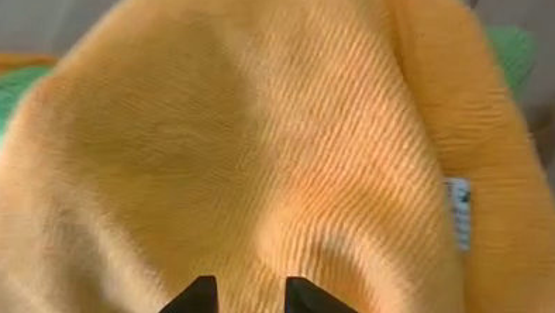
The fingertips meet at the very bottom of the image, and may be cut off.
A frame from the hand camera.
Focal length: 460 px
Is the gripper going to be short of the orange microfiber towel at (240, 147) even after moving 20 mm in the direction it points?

yes

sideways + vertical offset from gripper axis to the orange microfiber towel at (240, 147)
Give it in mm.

left by 2 mm and up by 28 mm

